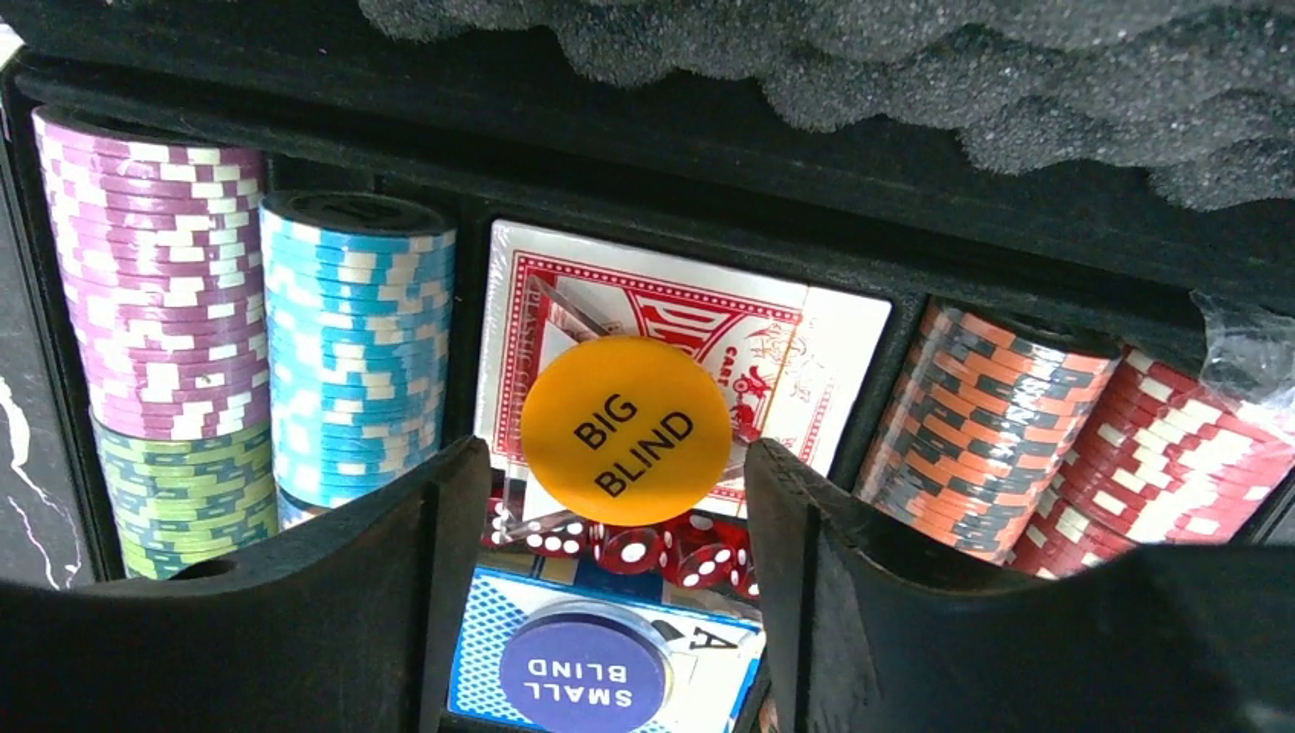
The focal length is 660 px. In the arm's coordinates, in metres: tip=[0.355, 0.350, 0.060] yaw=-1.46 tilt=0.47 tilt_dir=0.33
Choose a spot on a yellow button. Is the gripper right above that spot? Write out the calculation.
Yellow button: at (626, 434)
Going straight down, the gripper lands at: (616, 443)
Error right in the picture ≈ 0.002 m
Error up in the picture ≈ 0.002 m
Picture right, in the arm's axes = (cos(yaw), sin(yaw)) = (cos(-1.46), sin(-1.46)) = (0.111, -0.994)
Picture up, in the arm's axes = (-sin(yaw), cos(yaw)) = (0.994, 0.111)
Move = error right · picture right + error up · picture up = 0.002 · (0.111, -0.994) + 0.002 · (0.994, 0.111) = (0.002, -0.002) m
Target = tip + move = (0.355, 0.350) + (0.002, -0.002) = (0.357, 0.348) m
Length of the move = √(0.002² + (-0.002)²) = 0.003 m
Lined up (within 0.02 m)? 0.003 < 0.02, so yes
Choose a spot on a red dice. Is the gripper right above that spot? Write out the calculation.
Red dice: at (626, 545)
Going straight down, the gripper lands at: (616, 443)
Error right in the picture ≈ 0.000 m
Error up in the picture ≈ -0.037 m
Picture right, in the arm's axes = (cos(yaw), sin(yaw)) = (cos(-1.46), sin(-1.46)) = (0.111, -0.994)
Picture up, in the arm's axes = (-sin(yaw), cos(yaw)) = (0.994, 0.111)
Move = error right · picture right + error up · picture up = 0.000 · (0.111, -0.994) + (-0.037) · (0.994, 0.111) = (-0.037, -0.004) m
Target = tip + move = (0.355, 0.350) + (-0.037, -0.004) = (0.318, 0.346) m
Length of the move = √((-0.037)² + (-0.004)²) = 0.037 m
Lined up (within 0.02 m)? 0.037 ≥ 0.02, so no
